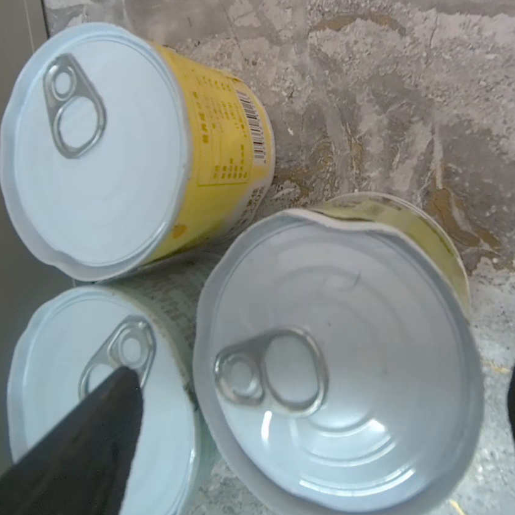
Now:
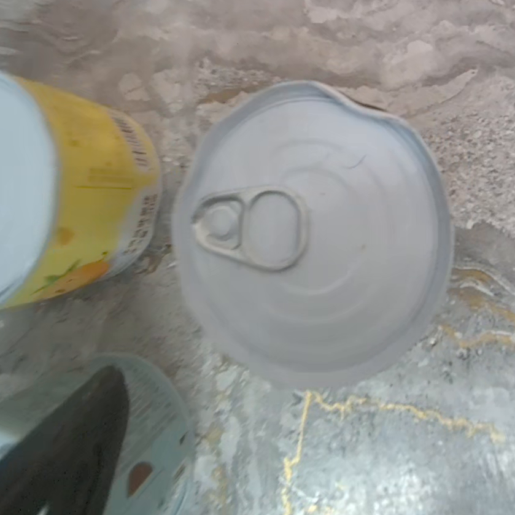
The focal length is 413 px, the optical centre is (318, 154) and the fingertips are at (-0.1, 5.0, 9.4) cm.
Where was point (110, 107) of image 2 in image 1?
[221, 32]
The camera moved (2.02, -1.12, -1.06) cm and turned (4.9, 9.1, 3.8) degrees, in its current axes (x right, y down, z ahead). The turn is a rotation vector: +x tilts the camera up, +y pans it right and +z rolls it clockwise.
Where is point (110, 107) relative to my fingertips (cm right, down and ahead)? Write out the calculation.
In image 1: (221, 32)
Lens distortion: small
With the camera's turn undone = (221, 32) rotated by (-4.9, -9.1, -3.8) degrees = (144, 73)
Disparity in x = 144 − 110 = 34 px
Pixels from centre = 144 − 318 = -174 px
Depth = (focal length × move right − pixels from centre × move ahead) / disparity = (413 × 2.02 − (-174) × (-1.06)) / 34 = (834.26 − 184.44) / 34 = 649.82 / 34 = 19.1 cm
Right of the camera ≈ -9.6 cm
Down from the camera ≈ -2.0 cm
Offset = (right, down, depth) − fingertips = (-9.6, -2.0, 19.1) − (-0.1, 5.0, 9.4) = (-9.5, -7.0, 9.7) cm
Between the fingers? no
